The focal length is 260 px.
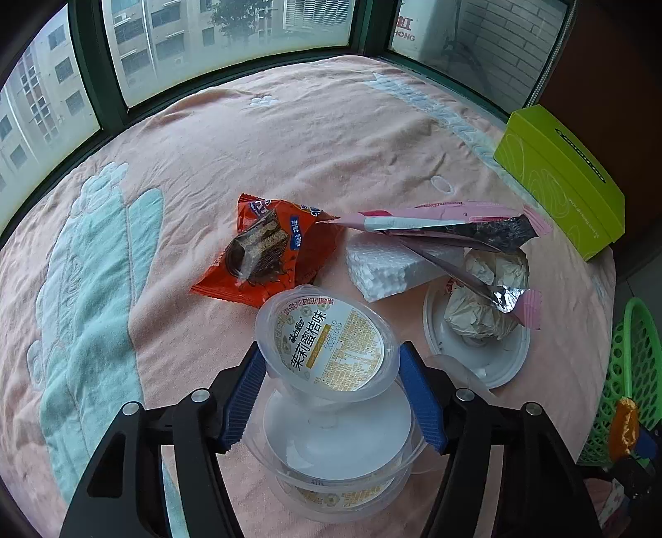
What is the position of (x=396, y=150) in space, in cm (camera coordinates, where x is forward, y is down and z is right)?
(24.9, -14.6, 7.3)

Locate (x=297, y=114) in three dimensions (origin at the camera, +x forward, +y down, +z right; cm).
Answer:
(27.2, -21.2, -4.1)

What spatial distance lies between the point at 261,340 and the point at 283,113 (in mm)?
295

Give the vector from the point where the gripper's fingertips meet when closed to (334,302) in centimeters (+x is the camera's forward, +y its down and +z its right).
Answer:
(0.2, -2.4, 0.3)

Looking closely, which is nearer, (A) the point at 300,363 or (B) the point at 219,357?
(A) the point at 300,363

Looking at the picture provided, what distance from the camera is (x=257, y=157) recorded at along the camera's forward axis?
22.8 cm

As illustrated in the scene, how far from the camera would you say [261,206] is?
0.165 metres

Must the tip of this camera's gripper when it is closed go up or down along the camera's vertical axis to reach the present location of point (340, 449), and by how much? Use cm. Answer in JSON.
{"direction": "down", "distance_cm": 3.9}

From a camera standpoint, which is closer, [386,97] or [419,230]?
[419,230]

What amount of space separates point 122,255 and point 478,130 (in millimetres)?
500

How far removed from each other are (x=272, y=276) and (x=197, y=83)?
45.2 cm

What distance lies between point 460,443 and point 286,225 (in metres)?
0.142

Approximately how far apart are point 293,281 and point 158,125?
0.343 meters

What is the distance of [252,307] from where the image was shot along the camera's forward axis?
162 millimetres

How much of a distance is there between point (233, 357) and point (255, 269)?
57 millimetres

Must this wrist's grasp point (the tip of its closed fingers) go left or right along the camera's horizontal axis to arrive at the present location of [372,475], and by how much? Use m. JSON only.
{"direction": "right", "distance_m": 0.018}

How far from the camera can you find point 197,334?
15.1cm

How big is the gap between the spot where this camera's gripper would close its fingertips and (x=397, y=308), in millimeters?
63

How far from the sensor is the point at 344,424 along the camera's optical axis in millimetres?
103

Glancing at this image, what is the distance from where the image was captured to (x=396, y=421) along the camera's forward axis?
0.331ft

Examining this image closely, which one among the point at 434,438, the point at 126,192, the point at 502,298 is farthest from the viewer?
the point at 126,192

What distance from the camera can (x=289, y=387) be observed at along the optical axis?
10.1 centimetres

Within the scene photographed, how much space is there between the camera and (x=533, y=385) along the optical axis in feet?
0.483

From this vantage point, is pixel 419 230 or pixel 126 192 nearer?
pixel 419 230

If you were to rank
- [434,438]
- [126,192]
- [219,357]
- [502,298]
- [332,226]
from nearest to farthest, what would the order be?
[434,438]
[502,298]
[219,357]
[332,226]
[126,192]

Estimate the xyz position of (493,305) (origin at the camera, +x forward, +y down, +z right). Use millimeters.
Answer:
(114, 12, 86)

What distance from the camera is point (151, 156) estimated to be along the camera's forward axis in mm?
228
